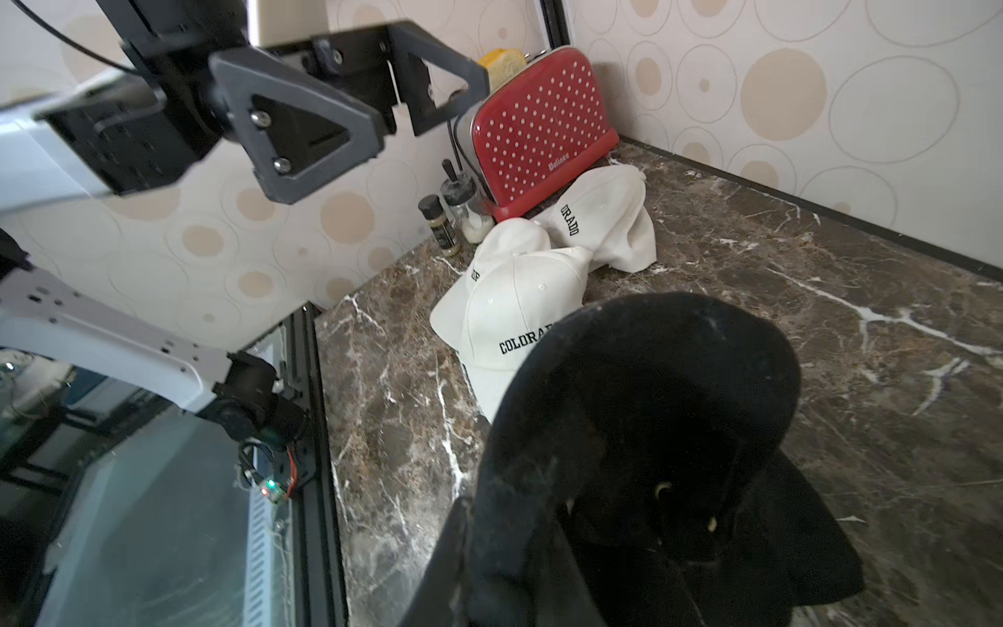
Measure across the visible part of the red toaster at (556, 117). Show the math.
Actual span ≈ 24.7 cm
Opposite edges: (480, 170), (599, 89)
Span in pixels = √((599 - 480)² + (170 - 89)²) = 144 px
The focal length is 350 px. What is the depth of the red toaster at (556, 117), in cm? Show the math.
Distance from the camera = focal length × actual span / span in pixels = 350 × 24.7 / 144 = 60.0 cm
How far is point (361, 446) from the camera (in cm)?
49.8
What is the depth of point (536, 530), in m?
0.07
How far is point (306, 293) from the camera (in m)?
0.77
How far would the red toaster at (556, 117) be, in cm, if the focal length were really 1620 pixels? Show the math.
Distance from the camera = focal length × actual span / span in pixels = 1620 × 24.7 / 144 = 277.9 cm
